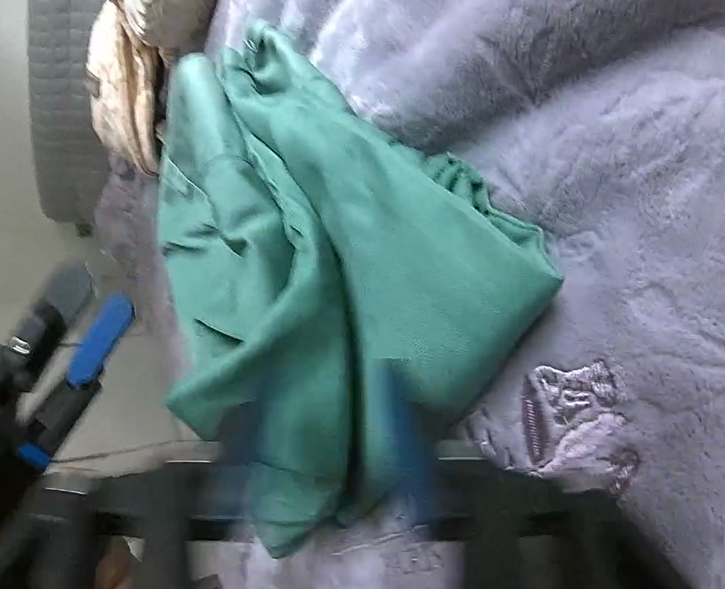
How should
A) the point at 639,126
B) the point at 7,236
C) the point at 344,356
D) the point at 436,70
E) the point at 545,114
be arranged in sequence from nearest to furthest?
the point at 639,126
the point at 545,114
the point at 436,70
the point at 344,356
the point at 7,236

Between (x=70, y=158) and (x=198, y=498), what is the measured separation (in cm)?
191.6

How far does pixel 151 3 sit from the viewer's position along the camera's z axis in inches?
12.84

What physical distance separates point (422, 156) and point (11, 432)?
0.846 feet

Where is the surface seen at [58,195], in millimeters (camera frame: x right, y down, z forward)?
(-1435, -448, 1547)

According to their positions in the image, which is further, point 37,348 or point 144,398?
point 144,398

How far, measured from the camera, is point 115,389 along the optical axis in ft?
6.810

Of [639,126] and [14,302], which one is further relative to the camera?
[14,302]

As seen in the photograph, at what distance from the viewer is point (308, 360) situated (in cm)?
13.8

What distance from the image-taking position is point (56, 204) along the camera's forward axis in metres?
1.583

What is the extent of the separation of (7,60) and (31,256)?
3.870 ft

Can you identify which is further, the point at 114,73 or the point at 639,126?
the point at 114,73

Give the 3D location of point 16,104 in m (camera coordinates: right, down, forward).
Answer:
(-1.523, -0.817, 1.213)

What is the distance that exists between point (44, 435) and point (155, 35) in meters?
0.460

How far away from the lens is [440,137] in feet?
0.404

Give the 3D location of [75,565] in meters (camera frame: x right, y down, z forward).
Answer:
(-0.045, 0.046, 0.044)

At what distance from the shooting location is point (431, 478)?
7.5 centimetres

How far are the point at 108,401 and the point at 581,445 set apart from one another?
2507 mm

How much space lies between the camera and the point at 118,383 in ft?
6.919

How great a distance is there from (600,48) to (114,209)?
169.5cm

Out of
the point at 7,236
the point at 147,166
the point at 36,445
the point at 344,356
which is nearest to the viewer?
the point at 344,356

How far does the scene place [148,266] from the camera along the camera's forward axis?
3.600 feet

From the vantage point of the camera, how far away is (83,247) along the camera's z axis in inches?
75.87
